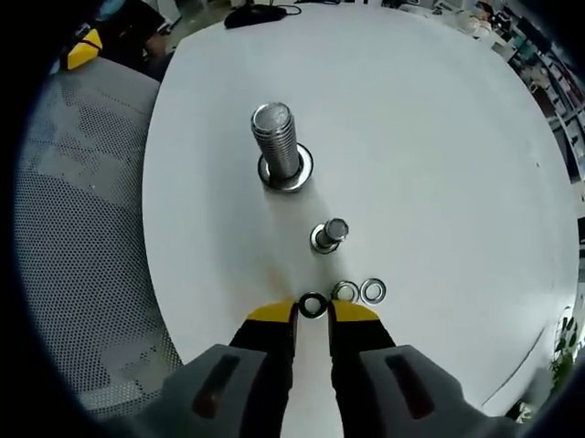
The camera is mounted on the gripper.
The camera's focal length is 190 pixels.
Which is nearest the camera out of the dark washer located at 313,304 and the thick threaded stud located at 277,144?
The closer one is the thick threaded stud.

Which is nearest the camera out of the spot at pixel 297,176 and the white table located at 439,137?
The closer one is the spot at pixel 297,176.

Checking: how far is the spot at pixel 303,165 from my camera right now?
Somewhere near 12.2 centimeters.

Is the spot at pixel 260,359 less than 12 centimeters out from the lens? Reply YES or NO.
YES

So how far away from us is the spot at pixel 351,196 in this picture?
13.7 centimeters from the camera.

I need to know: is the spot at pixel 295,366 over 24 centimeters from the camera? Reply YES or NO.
NO

